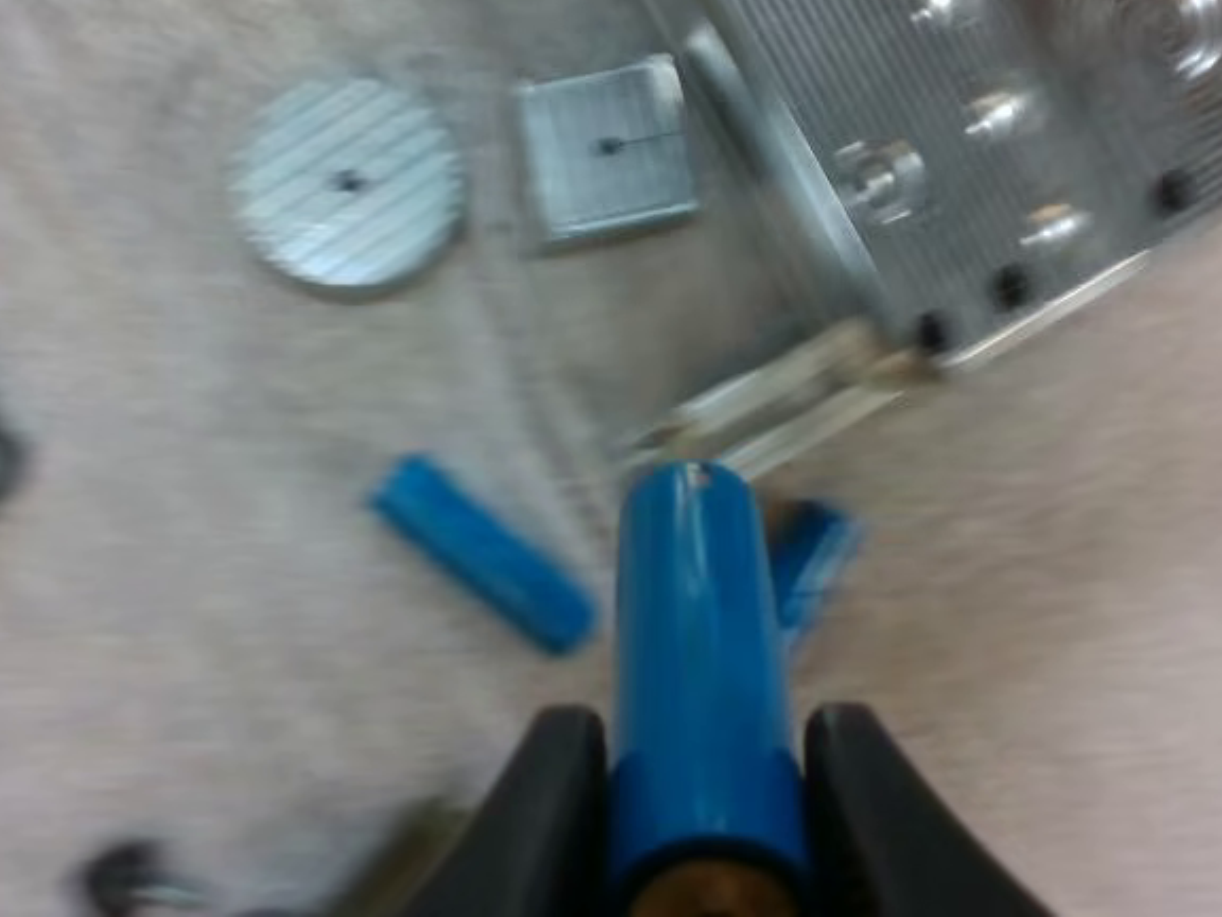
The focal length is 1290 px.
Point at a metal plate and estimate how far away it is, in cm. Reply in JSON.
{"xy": [348, 183], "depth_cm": 30.4}
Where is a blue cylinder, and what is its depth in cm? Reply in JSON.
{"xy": [707, 769], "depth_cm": 10.1}
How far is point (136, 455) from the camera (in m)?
0.318
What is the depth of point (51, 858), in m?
0.309
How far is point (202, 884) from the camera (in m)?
0.315
